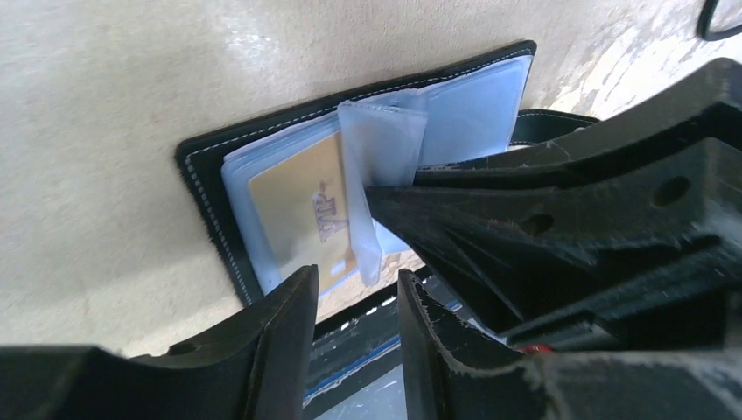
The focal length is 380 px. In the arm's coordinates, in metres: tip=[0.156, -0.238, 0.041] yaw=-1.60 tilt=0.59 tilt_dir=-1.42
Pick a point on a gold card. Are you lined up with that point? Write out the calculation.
Gold card: at (297, 210)
Where the gripper would land: (324, 233)
Gap right in the picture ≈ -0.010 m
Gap up in the picture ≈ 0.019 m
Picture right, in the arm's axes = (cos(yaw), sin(yaw)) = (cos(-1.60), sin(-1.60)) = (-0.029, -1.000)
Picture up, in the arm's axes = (-sin(yaw), cos(yaw)) = (1.000, -0.029)
Move = gap right × picture right + gap up × picture up = -0.010 × (-0.029, -1.000) + 0.019 × (1.000, -0.029) = (0.019, 0.009) m
Goal = tip + move = (0.156, -0.238) + (0.019, 0.009) = (0.175, -0.229) m
Length of the move = √(0.019² + 0.009²) = 0.021 m
Lined up (within 0.02 m)? 0.021 ≥ 0.02, so no
